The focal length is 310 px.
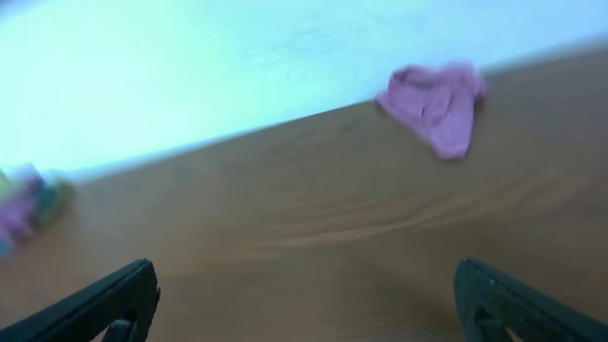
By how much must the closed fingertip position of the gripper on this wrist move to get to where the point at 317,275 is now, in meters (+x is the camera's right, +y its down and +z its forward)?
(0.017, 0.074, 0.223)

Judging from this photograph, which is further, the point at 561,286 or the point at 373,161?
the point at 373,161

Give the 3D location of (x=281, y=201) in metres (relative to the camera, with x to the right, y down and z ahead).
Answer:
(-0.027, 0.045, 0.432)

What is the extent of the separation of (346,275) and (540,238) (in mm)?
180

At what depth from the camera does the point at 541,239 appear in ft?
0.906

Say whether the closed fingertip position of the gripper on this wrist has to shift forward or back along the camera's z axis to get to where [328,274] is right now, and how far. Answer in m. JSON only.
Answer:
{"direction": "forward", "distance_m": 0.220}

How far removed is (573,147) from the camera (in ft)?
1.162

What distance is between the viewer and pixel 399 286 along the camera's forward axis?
0.281 metres

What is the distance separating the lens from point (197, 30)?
0.579m

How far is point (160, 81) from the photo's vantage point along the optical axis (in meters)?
0.633

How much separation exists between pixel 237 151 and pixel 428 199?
0.369 metres

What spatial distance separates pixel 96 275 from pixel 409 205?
1.398 ft

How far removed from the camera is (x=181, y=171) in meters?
0.600

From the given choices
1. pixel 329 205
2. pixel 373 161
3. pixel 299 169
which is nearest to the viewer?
pixel 329 205

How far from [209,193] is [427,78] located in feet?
1.378

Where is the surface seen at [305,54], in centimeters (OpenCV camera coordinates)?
(0.8, -21.9, 58.7)

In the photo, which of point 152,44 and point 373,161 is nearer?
point 373,161

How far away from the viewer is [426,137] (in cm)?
45.1

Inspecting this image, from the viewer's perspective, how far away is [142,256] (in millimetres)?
426

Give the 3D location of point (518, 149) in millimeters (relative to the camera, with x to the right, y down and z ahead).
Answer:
(268, -25, 378)

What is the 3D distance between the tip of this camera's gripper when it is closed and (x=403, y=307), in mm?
209

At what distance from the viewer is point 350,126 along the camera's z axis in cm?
54.6

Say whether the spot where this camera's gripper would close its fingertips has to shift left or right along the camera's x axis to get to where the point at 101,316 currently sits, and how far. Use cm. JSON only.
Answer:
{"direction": "left", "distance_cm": 4.6}

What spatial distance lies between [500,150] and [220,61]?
50.0cm

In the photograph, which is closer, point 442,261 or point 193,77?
point 442,261

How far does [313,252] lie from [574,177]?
0.940 feet

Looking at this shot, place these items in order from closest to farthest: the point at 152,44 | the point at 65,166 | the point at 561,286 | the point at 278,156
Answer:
1. the point at 561,286
2. the point at 278,156
3. the point at 152,44
4. the point at 65,166
